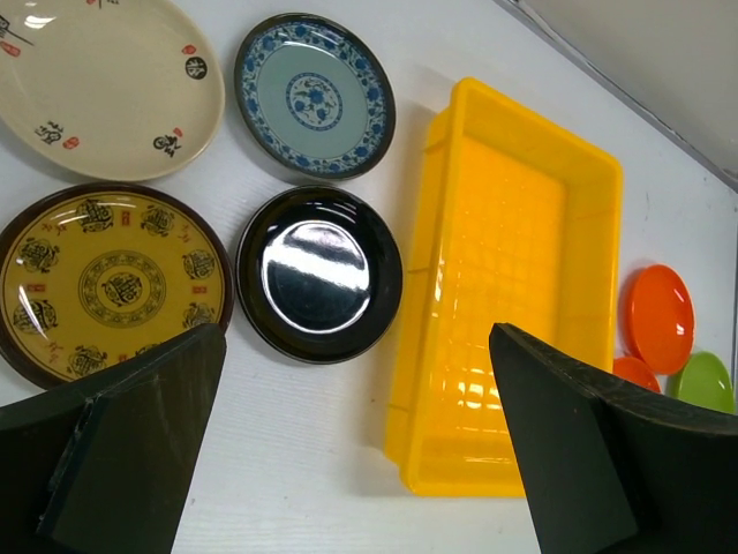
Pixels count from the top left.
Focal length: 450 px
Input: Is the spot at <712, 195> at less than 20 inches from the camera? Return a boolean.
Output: false
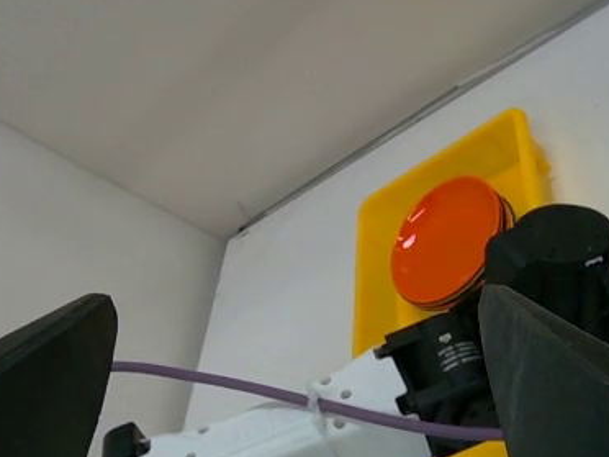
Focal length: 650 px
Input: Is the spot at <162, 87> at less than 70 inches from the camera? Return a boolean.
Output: true
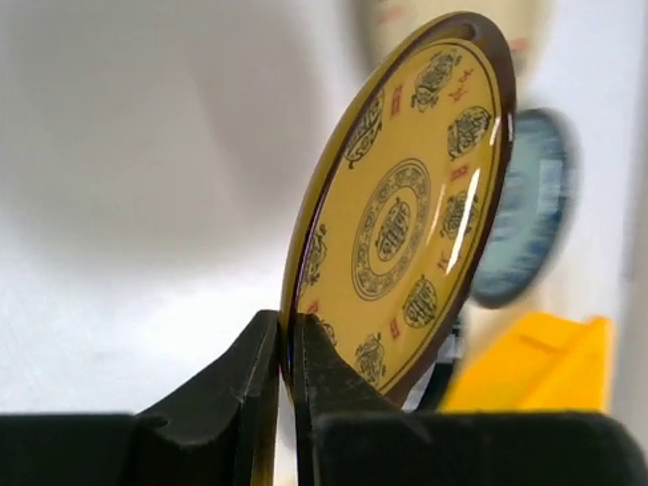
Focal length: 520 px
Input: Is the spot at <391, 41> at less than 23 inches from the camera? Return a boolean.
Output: true
